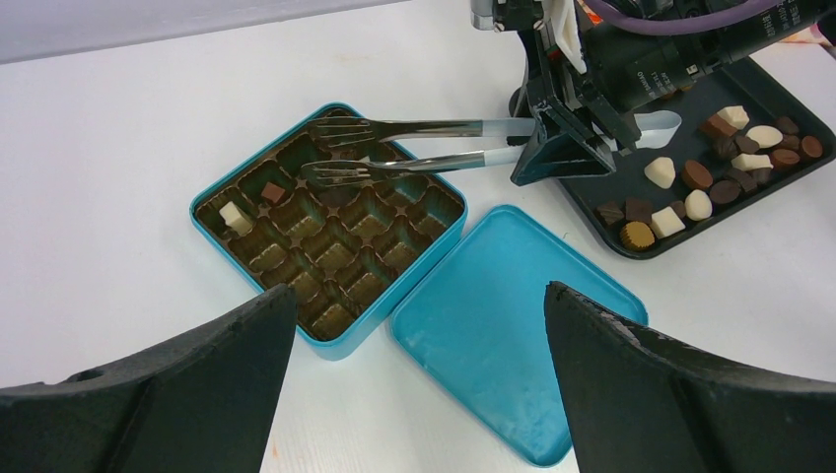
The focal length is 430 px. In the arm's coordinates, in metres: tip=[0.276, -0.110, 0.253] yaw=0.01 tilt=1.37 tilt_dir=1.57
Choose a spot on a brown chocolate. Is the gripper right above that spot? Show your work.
Brown chocolate: pixel (698, 179)
Going straight down, the gripper lands at: (408, 392)
Error right in the picture ~ 0.314 m
Error up in the picture ~ 0.214 m
Picture right, in the arm's axes = (cos(yaw), sin(yaw)) = (cos(0.01), sin(0.01)) = (1.000, 0.010)
Picture up, in the arm's axes = (-sin(yaw), cos(yaw)) = (-0.010, 1.000)
Move = error right * picture right + error up * picture up = 0.314 * (1.000, 0.010) + 0.214 * (-0.010, 1.000) = (0.312, 0.217) m
Goal = tip + move = (0.276, -0.110) + (0.312, 0.217) = (0.588, 0.107) m
Distance to move = sqrt(0.312**2 + 0.217**2) = 0.380 m
Lined up (within 0.02 m)? 0.380 >= 0.02, so no
